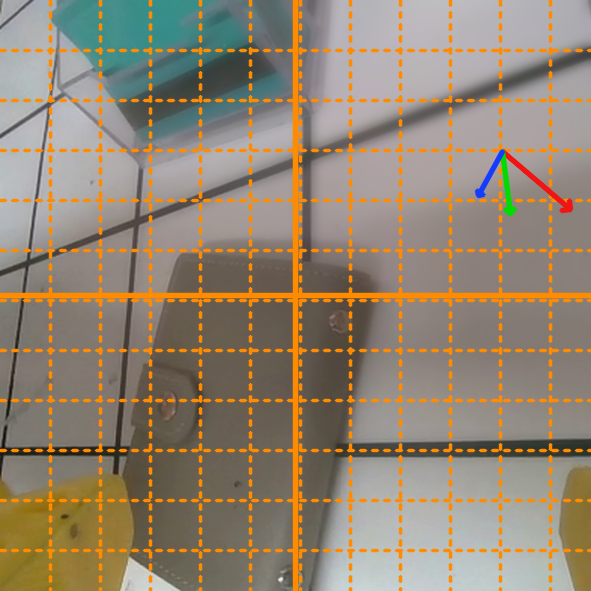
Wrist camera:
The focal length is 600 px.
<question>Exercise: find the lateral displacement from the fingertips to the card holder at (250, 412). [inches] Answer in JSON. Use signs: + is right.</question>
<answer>{"right_in": -1.1}</answer>
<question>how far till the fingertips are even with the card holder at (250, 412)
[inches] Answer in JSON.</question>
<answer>{"value_in": 3.0}</answer>
